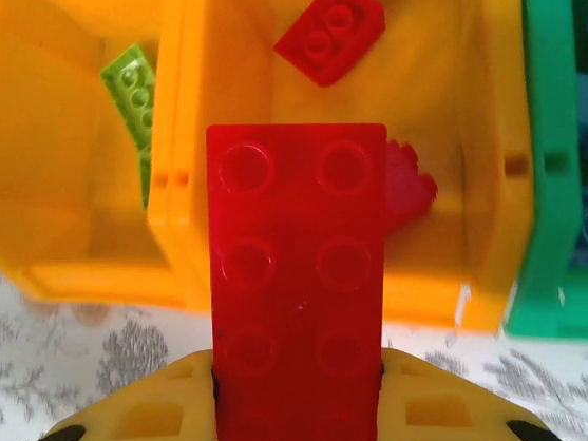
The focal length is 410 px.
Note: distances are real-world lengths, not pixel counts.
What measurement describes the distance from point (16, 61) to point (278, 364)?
0.731 feet

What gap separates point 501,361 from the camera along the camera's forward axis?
0.612 feet

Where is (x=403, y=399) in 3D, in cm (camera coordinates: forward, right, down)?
(6.9, 1.8, 3.0)

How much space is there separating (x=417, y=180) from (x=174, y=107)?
0.340 feet

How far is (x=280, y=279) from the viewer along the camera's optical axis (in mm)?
76

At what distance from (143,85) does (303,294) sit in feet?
0.70

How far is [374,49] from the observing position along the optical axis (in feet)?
0.71

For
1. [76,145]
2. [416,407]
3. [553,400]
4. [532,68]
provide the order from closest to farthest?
[416,407] → [532,68] → [553,400] → [76,145]

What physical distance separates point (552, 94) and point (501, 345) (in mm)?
117

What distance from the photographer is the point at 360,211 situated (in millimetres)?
73

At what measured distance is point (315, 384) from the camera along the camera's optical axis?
0.08 m

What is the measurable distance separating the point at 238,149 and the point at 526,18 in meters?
0.11

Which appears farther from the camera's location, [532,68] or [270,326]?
[532,68]

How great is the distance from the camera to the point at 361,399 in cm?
7.0

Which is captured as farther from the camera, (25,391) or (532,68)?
(25,391)

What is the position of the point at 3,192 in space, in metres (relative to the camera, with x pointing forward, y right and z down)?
(0.205, -0.148, -0.014)

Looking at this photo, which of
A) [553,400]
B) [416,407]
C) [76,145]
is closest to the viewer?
[416,407]

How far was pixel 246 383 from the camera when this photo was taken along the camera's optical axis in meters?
0.08

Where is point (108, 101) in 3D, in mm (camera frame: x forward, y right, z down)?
(263, -120, -77)

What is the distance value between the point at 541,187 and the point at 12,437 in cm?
32.6

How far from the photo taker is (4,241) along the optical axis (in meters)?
0.21

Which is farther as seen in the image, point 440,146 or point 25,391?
point 25,391

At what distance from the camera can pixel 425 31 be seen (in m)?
0.21
